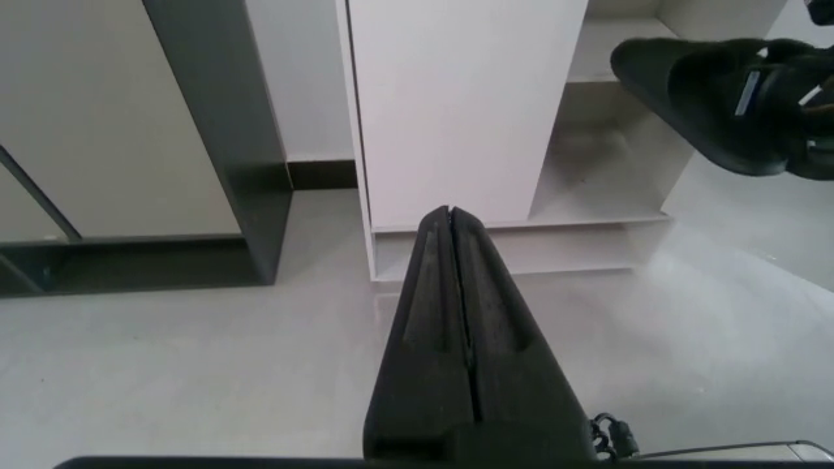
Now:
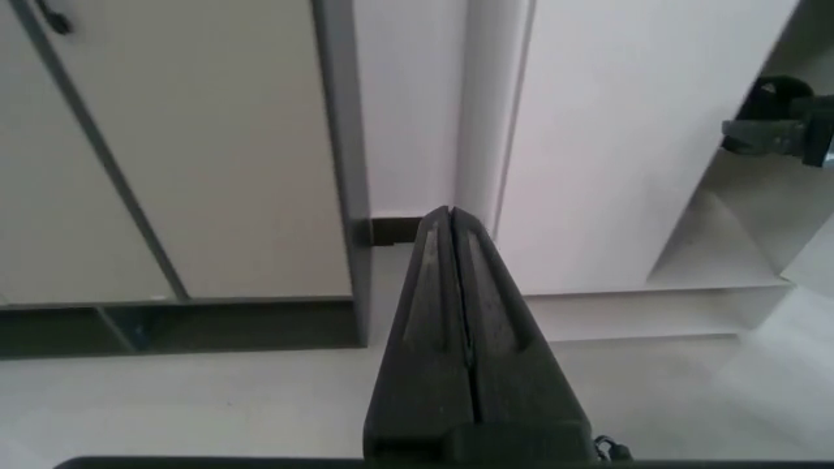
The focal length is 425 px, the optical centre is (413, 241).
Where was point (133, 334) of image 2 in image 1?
[39, 276]
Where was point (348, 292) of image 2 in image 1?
[237, 230]
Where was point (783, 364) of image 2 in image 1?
[671, 296]
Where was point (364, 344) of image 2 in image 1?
[269, 282]
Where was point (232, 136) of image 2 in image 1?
[74, 70]
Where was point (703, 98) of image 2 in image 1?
[540, 24]
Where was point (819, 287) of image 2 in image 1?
[690, 219]
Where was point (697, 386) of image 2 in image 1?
[586, 317]
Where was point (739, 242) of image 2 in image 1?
[630, 179]
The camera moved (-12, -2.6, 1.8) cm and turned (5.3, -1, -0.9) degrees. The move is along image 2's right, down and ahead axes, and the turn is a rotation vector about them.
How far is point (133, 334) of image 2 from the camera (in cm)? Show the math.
Match in image 1: (39, 276)
Lens distortion: small
With the camera's turn undone = (39, 276) rotated by (-5.3, 1, 0.9) degrees = (47, 309)
Disparity in x = 47 - 133 = -86 px
Pixels from centre = 47 - 413 = -366 px
Depth = (focal length × move right - pixels from centre × move ahead) / disparity = (425 × (-12) - (-366) × 1.8) / (-86) = (-5100 - (-658.8)) / (-86) = -4441.2 / (-86) = 51.6 cm
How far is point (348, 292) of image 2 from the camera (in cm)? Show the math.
Match in image 1: (237, 230)
Lens distortion: small
With the camera's turn undone = (237, 230) rotated by (-5.3, 1, 0.9) degrees = (245, 267)
Disparity in x = 245 - 348 = -103 px
Pixels from centre = 245 - 413 = -168 px
Depth = (focal length × move right - pixels from centre × move ahead) / disparity = (425 × (-12) - (-168) × 1.8) / (-103) = (-5100 - (-302.4)) / (-103) = -4797.6 / (-103) = 46.6 cm
